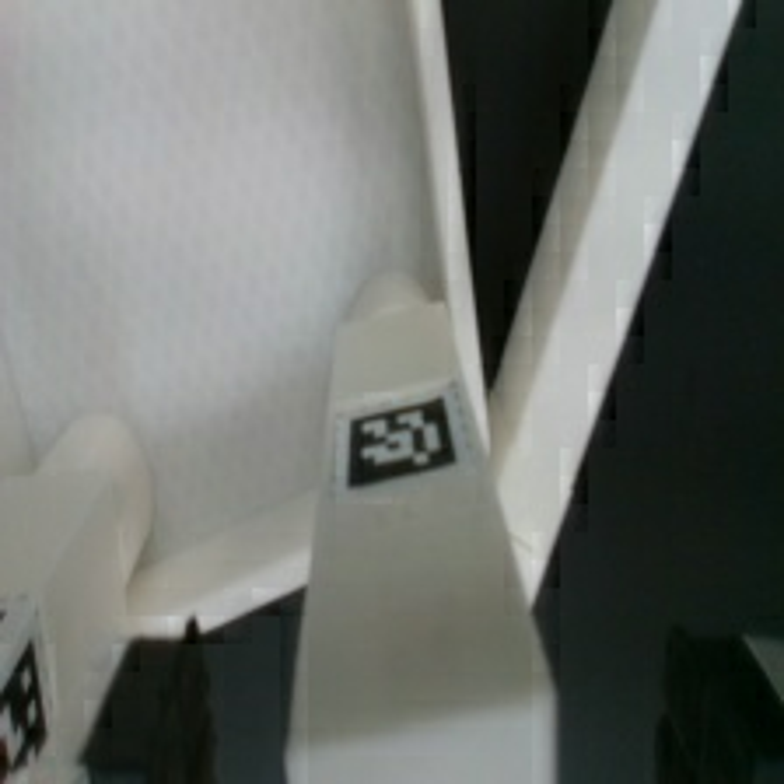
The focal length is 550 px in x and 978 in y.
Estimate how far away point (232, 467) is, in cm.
19.3
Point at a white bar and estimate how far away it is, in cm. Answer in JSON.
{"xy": [652, 78], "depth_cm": 15.0}
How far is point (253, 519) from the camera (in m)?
0.196
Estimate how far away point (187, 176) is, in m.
0.174
